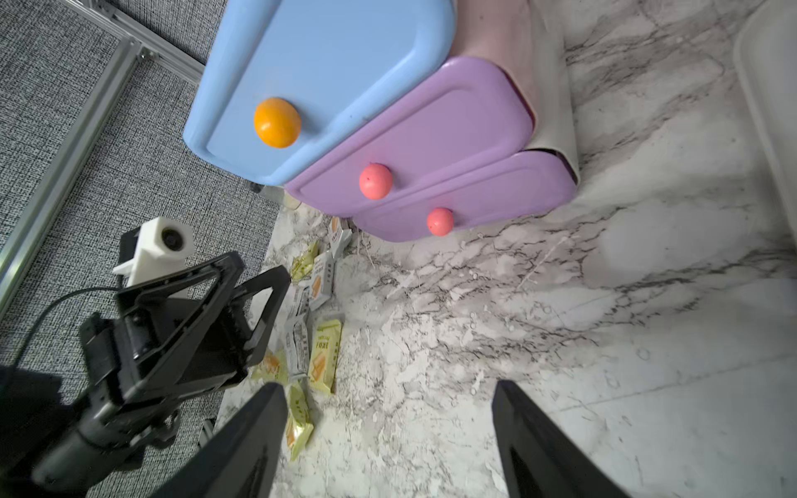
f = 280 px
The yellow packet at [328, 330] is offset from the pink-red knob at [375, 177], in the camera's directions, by 7.3 centimeters left, 15.1 centimeters down and 20.6 centimeters forward.
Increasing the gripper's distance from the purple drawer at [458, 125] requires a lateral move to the left.
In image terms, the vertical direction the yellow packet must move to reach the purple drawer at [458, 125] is up.
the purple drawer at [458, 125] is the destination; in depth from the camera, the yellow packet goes closer
